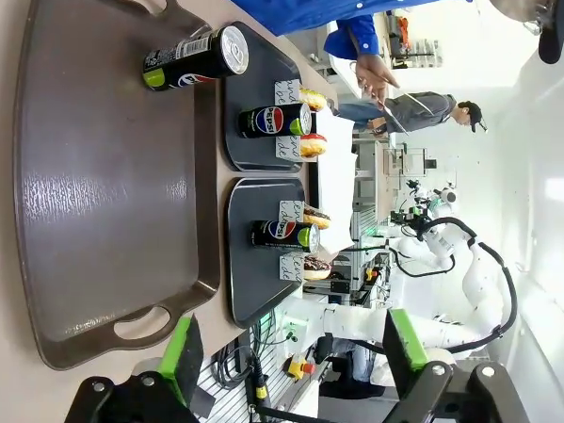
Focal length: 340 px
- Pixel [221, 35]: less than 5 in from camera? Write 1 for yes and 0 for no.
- 0
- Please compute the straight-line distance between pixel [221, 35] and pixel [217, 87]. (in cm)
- approx 19.6 cm
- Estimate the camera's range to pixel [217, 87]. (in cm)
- Approximately 48.5 cm.
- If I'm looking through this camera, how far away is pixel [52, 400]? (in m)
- Its depth is about 0.235 m.
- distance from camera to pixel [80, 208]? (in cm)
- Roughly 28.6 cm from the viewpoint.
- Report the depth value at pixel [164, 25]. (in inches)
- That's 14.7 in.
